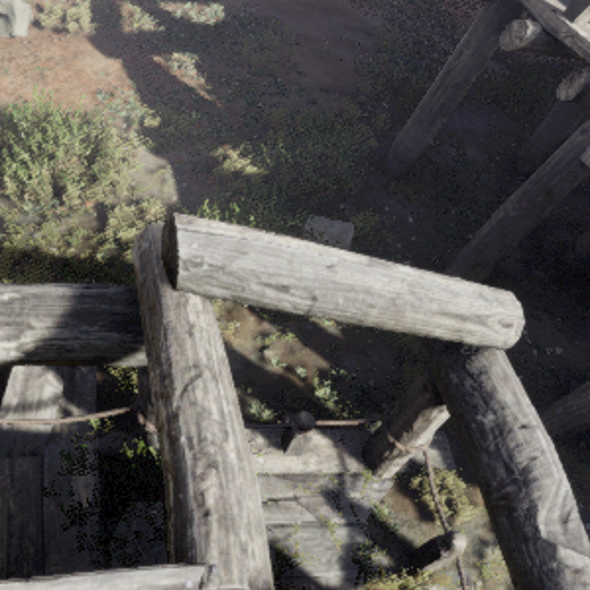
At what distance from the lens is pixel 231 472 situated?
2629 millimetres

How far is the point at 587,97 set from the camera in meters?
7.37

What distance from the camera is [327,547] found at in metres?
5.81

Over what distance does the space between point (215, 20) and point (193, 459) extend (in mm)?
11000

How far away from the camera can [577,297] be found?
366 inches

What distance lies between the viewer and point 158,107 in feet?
32.5

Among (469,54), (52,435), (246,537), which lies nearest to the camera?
(246,537)

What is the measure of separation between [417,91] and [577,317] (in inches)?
191

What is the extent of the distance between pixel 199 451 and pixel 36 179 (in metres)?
6.29

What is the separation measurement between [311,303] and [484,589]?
4.15m

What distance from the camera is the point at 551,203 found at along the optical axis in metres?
7.80

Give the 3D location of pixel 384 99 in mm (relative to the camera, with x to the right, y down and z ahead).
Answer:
(1384, -3113, 11881)

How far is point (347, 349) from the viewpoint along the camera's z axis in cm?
767

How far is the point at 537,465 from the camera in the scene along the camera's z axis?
4119mm

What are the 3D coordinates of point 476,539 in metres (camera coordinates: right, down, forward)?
(1.85, 2.55, 6.39)

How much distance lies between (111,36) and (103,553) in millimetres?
9009

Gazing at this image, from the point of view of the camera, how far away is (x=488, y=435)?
14.2 feet

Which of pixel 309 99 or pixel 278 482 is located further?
pixel 309 99

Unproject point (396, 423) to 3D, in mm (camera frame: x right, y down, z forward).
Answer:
(890, 1208, 5754)

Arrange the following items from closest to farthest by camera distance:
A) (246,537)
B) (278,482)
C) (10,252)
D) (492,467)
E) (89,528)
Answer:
(246,537) < (492,467) < (89,528) < (278,482) < (10,252)

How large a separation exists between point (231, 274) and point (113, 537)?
2823 millimetres

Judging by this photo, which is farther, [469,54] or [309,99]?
[309,99]

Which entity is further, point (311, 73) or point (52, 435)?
point (311, 73)
